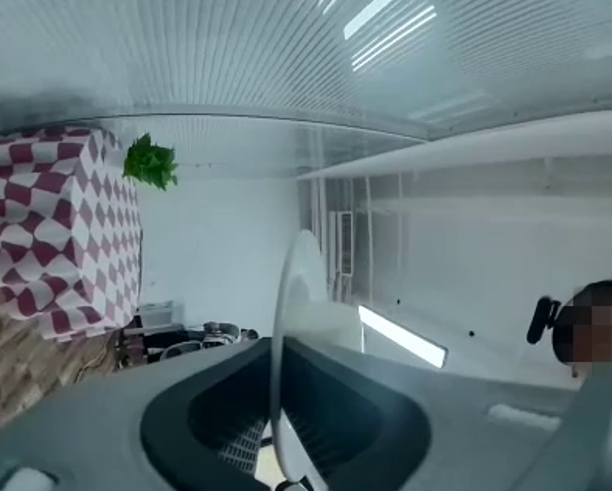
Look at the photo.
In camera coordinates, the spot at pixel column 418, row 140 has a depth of 133 cm.
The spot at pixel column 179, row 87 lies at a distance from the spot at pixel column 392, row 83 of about 67 cm.
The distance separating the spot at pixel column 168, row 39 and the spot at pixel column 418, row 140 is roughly 143 cm.
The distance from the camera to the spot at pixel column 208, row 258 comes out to 309 cm.
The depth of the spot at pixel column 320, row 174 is 298 cm.
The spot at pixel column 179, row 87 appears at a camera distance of 54 cm.
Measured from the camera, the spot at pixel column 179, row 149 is 122 cm away.
